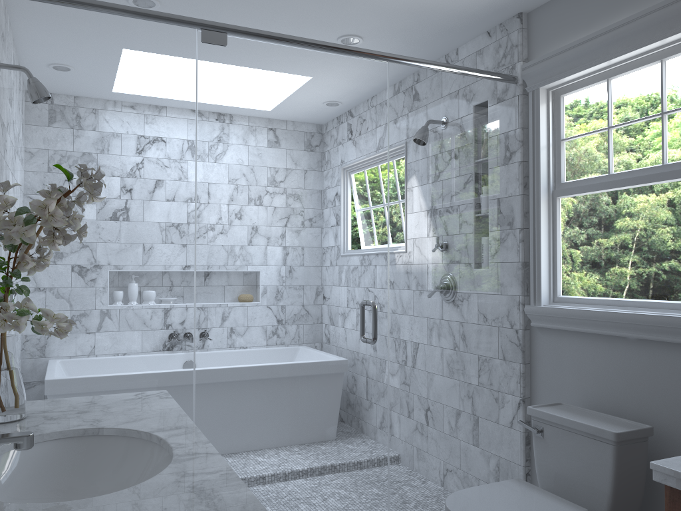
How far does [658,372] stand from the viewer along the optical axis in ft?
7.26

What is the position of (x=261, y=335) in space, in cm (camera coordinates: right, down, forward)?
(-83, 84, 618)

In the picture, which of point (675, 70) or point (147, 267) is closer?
point (147, 267)

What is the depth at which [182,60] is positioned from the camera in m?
7.16

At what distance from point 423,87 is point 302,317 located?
305cm

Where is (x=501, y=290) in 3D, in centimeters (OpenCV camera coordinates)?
(154, 33, 564)

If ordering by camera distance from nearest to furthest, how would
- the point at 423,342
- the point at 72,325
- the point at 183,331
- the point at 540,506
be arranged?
1. the point at 72,325
2. the point at 540,506
3. the point at 423,342
4. the point at 183,331

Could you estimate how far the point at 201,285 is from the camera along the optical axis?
20.7ft

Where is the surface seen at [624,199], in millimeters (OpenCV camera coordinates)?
(6615, -1292, 13723)

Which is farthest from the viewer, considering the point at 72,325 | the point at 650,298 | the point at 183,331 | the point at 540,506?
the point at 650,298

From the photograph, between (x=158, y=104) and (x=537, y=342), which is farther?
(x=158, y=104)

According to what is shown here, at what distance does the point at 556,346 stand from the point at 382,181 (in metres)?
4.34

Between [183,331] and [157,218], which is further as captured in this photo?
[157,218]

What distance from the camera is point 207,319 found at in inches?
239

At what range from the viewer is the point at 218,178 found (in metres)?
6.82

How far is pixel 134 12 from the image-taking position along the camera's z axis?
2.12 m

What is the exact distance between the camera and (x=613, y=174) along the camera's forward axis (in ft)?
8.17

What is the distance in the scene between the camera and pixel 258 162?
7076 millimetres

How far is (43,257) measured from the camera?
1679 millimetres

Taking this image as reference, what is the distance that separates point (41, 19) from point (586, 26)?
18.3ft

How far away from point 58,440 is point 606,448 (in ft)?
5.86

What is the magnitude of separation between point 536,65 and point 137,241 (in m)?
4.72

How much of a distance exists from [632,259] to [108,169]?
1150cm
